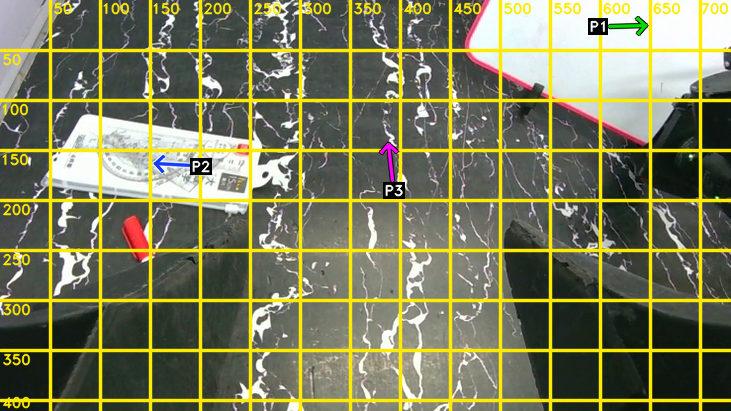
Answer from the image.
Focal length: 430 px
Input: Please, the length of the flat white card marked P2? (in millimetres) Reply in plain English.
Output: Measured along its longest side, the flat white card marked P2 is about 191 millimeters.
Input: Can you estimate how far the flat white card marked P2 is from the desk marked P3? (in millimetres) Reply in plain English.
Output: Going straight from the desk marked P3 to the flat white card marked P2 covers 234 millimeters.
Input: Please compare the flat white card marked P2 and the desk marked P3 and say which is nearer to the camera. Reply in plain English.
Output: Out of the flat white card marked P2 and the desk marked P3, closest to the camera is the flat white card.
